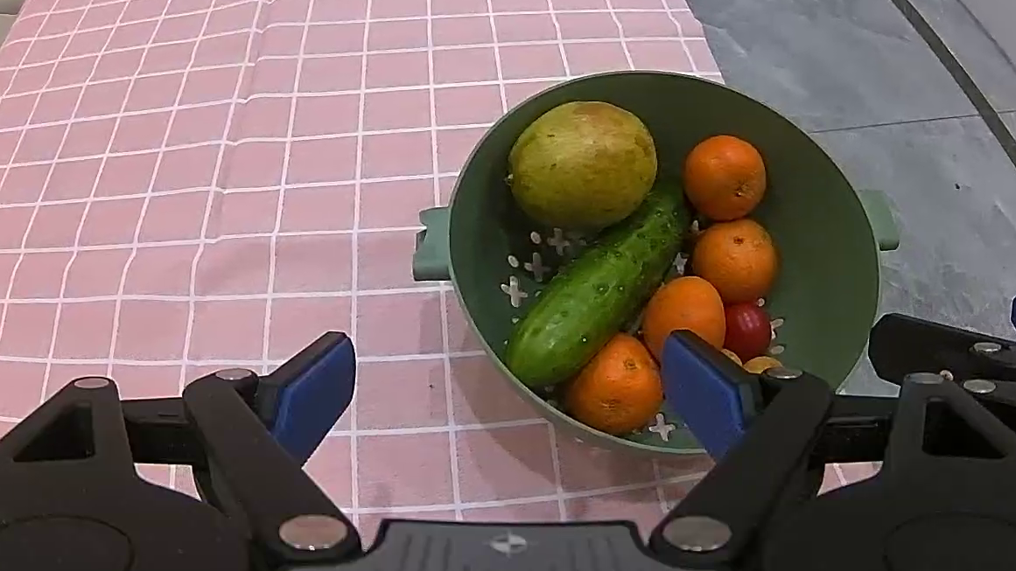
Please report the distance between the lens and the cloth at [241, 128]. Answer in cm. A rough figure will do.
43 cm or so.
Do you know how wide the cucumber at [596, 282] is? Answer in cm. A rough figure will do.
4 cm
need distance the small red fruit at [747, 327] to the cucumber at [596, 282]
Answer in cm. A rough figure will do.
Around 9 cm, point to point.
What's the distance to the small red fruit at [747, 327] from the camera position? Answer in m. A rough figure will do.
The small red fruit at [747, 327] sits about 0.32 m away.
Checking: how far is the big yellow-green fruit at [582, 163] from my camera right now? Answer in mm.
The depth is 299 mm.
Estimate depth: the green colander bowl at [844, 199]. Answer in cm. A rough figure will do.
Roughly 30 cm.
